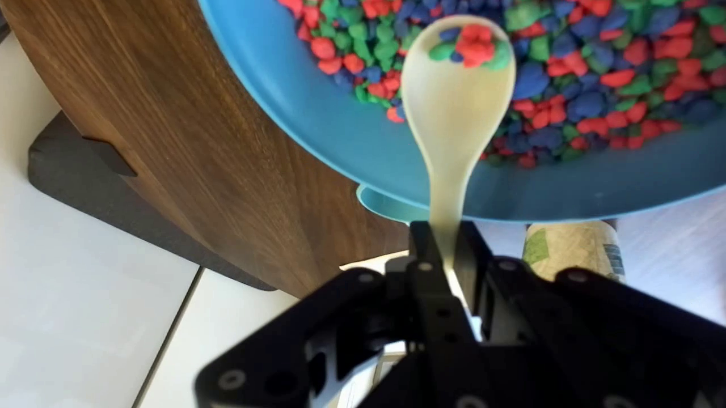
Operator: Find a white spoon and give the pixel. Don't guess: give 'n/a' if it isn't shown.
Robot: (454, 107)
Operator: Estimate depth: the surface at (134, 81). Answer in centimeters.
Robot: Its depth is about 28.1 cm.
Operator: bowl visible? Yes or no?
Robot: Yes.
